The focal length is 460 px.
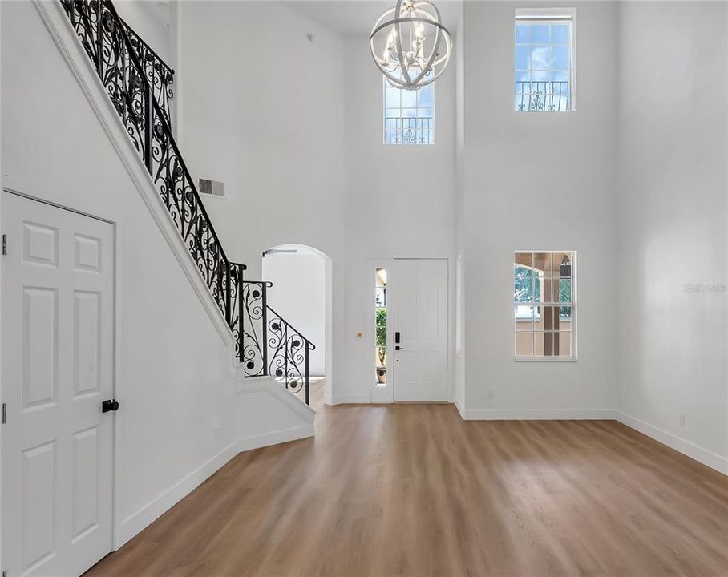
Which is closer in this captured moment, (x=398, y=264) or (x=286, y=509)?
(x=286, y=509)

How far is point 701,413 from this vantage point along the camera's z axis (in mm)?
4805

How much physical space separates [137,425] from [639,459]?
483 cm

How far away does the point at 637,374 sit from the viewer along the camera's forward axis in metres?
6.11

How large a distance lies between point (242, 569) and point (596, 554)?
2230 mm

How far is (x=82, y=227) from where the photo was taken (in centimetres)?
277

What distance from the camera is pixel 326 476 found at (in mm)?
4383

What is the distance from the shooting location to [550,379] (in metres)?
6.64

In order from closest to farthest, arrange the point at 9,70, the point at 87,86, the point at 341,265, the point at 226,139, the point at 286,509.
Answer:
the point at 9,70 → the point at 87,86 → the point at 286,509 → the point at 226,139 → the point at 341,265

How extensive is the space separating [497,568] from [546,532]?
2.14ft

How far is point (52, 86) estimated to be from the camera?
8.18ft

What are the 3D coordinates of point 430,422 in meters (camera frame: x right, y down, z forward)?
(0.92, 1.87, 6.46)

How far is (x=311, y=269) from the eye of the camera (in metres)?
11.2

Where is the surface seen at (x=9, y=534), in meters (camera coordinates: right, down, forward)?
(-1.69, 1.17, 2.21)

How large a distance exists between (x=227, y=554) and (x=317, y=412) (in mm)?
4150

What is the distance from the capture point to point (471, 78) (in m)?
6.72

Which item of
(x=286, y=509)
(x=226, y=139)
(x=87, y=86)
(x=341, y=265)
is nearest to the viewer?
(x=87, y=86)

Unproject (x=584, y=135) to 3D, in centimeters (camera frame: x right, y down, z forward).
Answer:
(317, -221, 669)

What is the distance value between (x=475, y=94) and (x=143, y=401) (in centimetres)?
591

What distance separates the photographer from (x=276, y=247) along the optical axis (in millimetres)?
7023

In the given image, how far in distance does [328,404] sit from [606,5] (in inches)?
287

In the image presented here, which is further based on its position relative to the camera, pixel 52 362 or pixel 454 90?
pixel 454 90

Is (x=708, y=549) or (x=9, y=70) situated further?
(x=708, y=549)
